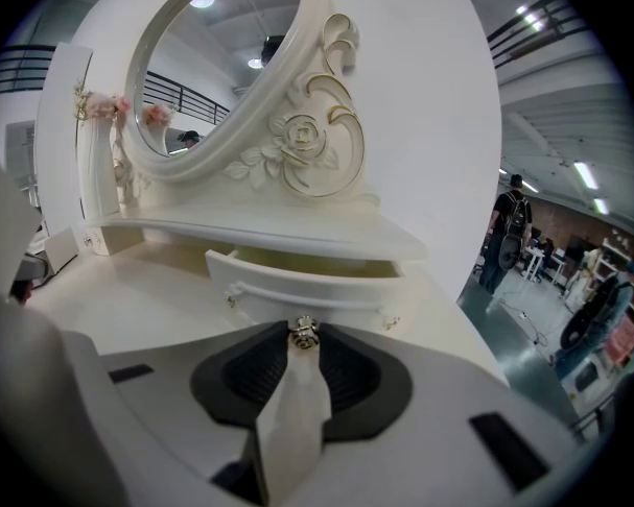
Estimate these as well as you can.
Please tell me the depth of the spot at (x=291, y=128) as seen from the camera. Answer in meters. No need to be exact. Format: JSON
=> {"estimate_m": 0.17}
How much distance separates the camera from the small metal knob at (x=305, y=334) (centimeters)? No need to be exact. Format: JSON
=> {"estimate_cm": 10}
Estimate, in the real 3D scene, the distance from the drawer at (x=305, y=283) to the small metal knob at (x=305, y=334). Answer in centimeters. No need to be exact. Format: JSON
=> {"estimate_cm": 4}
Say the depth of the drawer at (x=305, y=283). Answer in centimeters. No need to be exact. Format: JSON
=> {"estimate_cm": 11}
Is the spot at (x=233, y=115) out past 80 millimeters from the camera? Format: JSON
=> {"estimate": true}
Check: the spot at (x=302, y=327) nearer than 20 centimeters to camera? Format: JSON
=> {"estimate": true}
